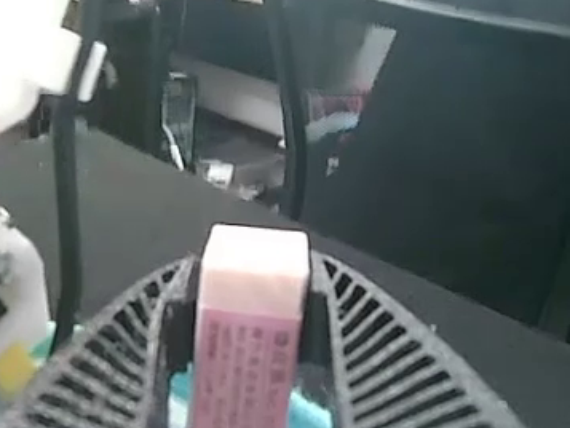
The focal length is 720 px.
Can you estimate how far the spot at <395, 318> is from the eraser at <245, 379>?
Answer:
1.2 inches
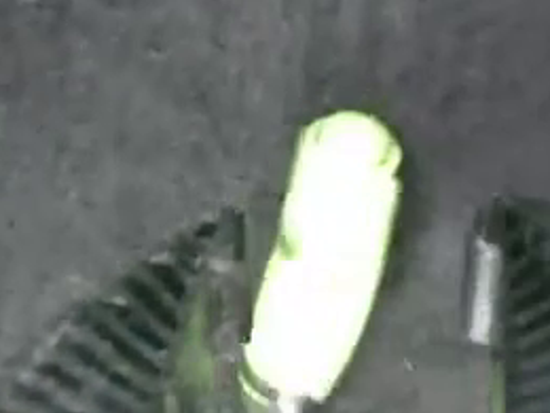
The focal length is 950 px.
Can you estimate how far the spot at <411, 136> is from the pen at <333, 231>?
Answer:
0.6 inches
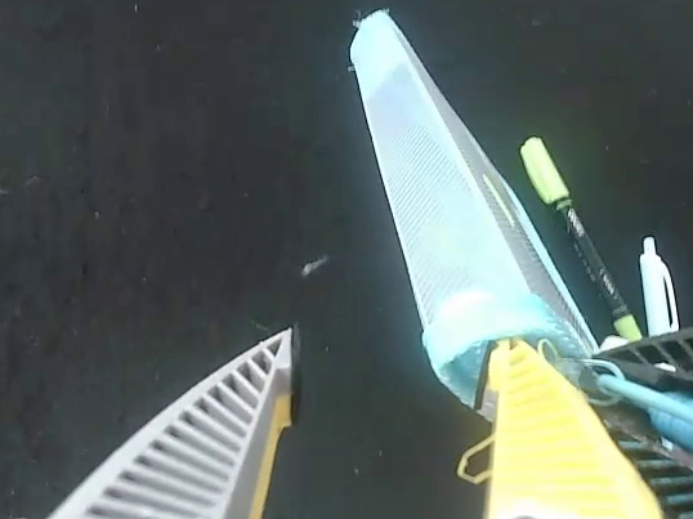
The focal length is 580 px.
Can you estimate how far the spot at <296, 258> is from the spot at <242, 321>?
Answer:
2.1 inches
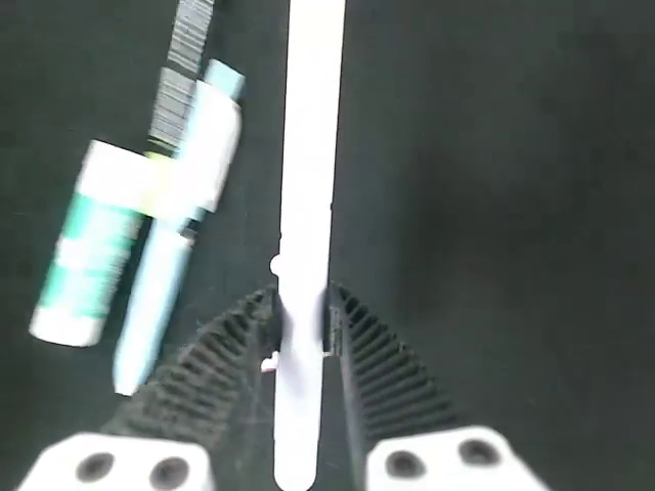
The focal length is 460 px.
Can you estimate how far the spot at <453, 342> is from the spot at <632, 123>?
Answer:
4.9 inches
